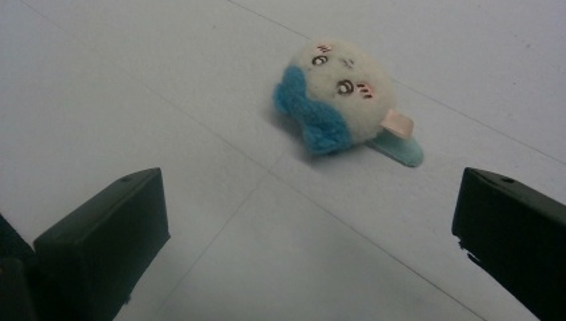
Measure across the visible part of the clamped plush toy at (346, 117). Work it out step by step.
True span: about 5.1 cm
Edge pixels: (307, 146), (391, 84)
Span in the image = sqrt((391 - 307)^2 + (146 - 84)^2) = 104 px
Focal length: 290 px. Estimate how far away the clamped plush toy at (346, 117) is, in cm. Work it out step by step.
Depth = focal length * true span / span in the image = 290 * 5.1 / 104 = 14.2 cm
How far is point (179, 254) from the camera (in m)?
0.147
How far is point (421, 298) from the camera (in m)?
0.131
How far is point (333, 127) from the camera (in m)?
0.142
